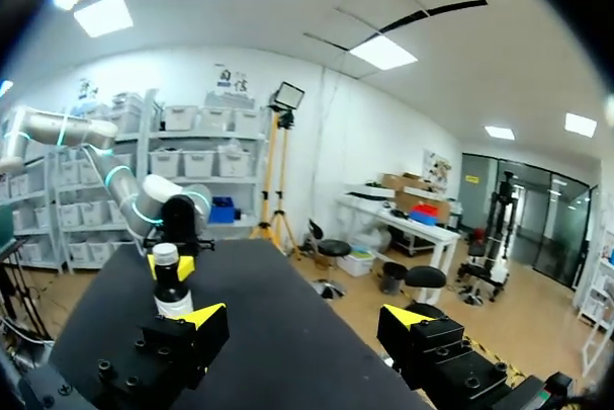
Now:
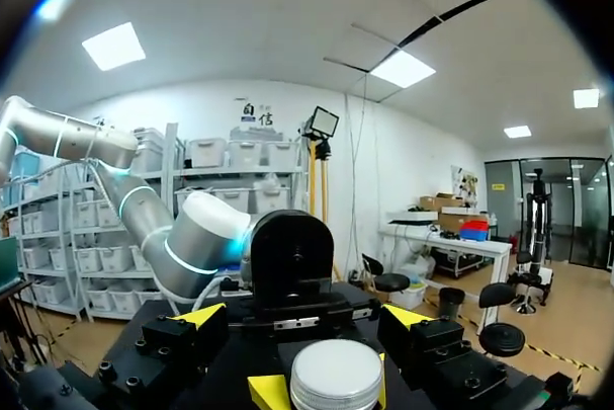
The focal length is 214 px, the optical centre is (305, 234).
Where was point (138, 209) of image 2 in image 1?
[117, 182]
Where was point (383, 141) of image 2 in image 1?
[355, 116]
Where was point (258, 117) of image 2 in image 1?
[233, 83]
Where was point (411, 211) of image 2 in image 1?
[367, 185]
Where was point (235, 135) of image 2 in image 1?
[210, 98]
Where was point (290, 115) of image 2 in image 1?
[265, 83]
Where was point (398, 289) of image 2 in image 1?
[339, 254]
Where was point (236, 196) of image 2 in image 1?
[201, 158]
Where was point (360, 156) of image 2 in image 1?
[328, 127]
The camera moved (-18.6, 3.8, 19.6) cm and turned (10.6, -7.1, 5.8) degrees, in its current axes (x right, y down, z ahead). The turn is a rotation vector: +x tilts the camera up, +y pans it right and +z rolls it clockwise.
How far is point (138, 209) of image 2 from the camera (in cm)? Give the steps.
Match in image 1: (117, 182)
Lens distortion: too large to triangulate
Depth: about 30.5 cm
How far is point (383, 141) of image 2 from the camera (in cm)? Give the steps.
Match in image 1: (355, 116)
Lens distortion: too large to triangulate
Depth: about 260.1 cm
